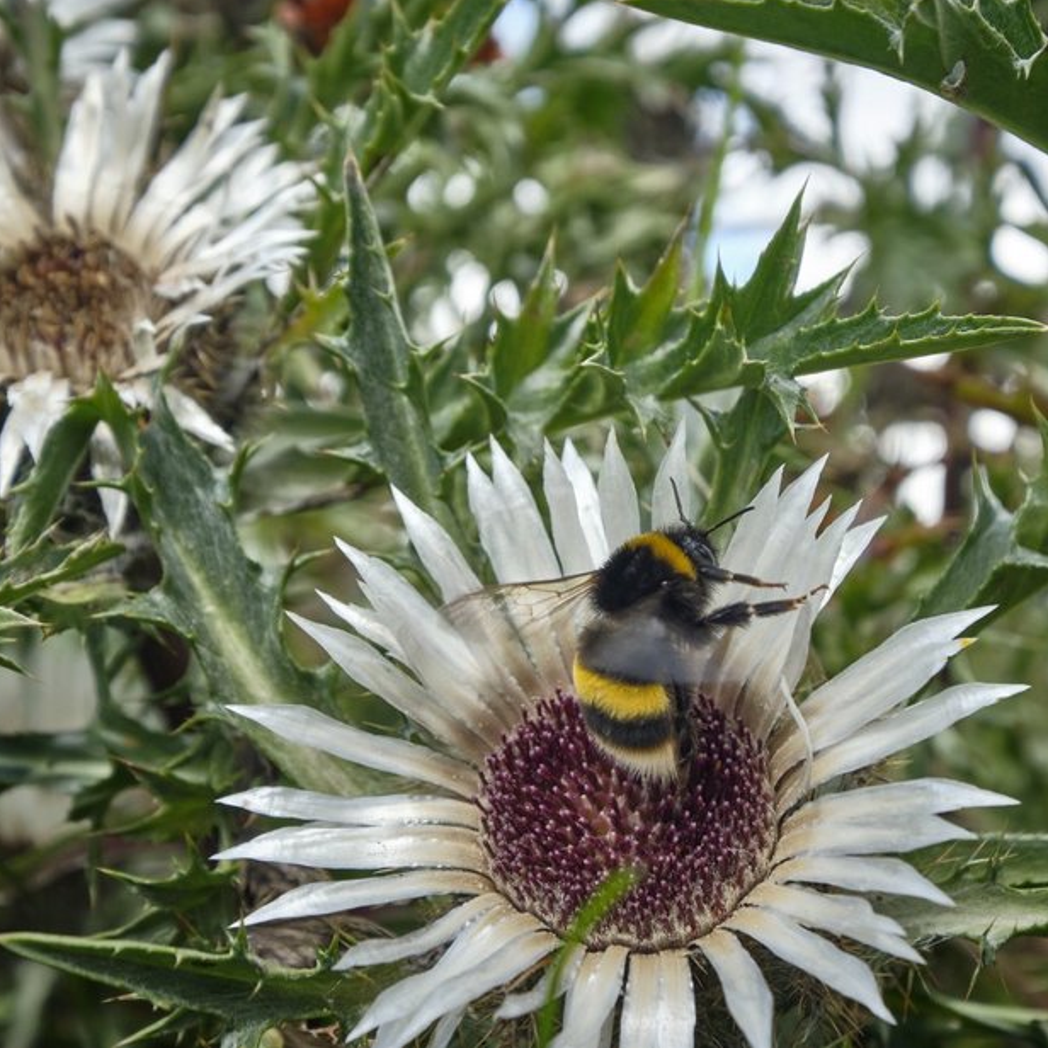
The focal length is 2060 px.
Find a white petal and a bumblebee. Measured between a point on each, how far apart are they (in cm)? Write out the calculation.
White petal: pixel (364, 846), depth ≈ 16.6 cm
Bumblebee: pixel (630, 638), depth ≈ 16.7 cm
Difference across the image ≈ 2.7 cm
Depth difference = 16.7 − 16.6 = 0.1 cm
Straight-line distance = √(difference across the image² + depth difference²) = √(2.7² + 0.1²) = 2.7 cm
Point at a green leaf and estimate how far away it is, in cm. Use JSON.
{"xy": [1043, 109], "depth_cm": 18.2}
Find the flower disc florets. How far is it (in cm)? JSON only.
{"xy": [626, 825], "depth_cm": 17.1}
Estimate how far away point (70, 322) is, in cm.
21.7
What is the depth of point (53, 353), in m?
0.21
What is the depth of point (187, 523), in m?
0.19
